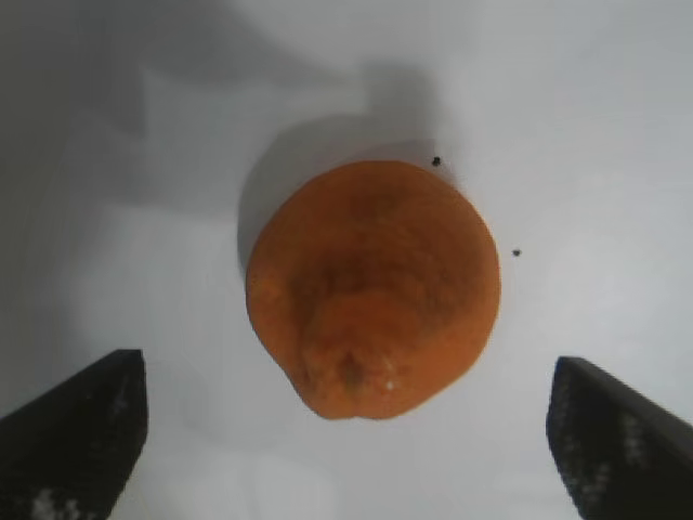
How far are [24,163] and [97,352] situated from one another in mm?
87

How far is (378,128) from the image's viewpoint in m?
0.213

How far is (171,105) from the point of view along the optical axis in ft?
0.724

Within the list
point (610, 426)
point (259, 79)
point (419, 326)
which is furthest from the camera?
point (259, 79)

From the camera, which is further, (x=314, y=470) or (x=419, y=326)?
(x=314, y=470)

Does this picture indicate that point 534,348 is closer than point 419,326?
No

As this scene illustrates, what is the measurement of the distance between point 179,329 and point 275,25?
132 mm

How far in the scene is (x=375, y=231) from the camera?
0.174 meters

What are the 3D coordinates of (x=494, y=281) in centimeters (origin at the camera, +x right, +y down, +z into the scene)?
(5.1, 1.2, 19.9)

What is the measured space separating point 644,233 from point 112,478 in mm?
194

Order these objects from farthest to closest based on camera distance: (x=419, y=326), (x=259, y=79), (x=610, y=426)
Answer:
1. (x=259, y=79)
2. (x=419, y=326)
3. (x=610, y=426)

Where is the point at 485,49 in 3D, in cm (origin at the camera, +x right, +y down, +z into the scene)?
(4.9, -7.2, 20.4)

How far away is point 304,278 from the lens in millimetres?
174

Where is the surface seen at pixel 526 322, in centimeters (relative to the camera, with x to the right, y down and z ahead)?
(7.1, 3.0, 22.2)

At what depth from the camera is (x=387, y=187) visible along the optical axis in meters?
0.186

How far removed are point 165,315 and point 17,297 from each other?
66 millimetres

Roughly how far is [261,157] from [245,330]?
0.244 ft

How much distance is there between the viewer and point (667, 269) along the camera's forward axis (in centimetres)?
21.2

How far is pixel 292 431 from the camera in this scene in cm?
24.7

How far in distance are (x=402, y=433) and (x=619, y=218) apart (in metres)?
0.124

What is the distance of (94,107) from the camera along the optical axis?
223mm

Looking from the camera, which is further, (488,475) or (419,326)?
(488,475)

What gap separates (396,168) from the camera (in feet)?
0.641
